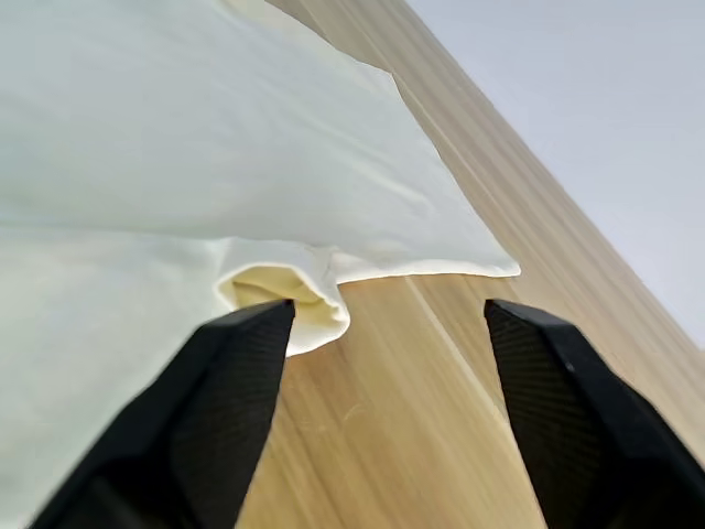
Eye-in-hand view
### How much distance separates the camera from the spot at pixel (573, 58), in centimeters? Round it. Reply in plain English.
Measured from the camera, the spot at pixel (573, 58) is 51 cm away.

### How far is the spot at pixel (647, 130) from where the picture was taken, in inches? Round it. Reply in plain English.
From the lens, the spot at pixel (647, 130) is about 19 in away.

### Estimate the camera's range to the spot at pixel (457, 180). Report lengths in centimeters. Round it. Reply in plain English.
The spot at pixel (457, 180) sits 41 cm from the camera.

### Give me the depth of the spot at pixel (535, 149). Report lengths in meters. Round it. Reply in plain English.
The camera sees the spot at pixel (535, 149) at a depth of 0.57 m.

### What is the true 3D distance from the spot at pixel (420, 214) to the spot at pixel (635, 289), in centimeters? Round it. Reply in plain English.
As the crow flies, the spot at pixel (420, 214) to the spot at pixel (635, 289) is 42 cm.

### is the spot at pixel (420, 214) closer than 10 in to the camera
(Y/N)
N

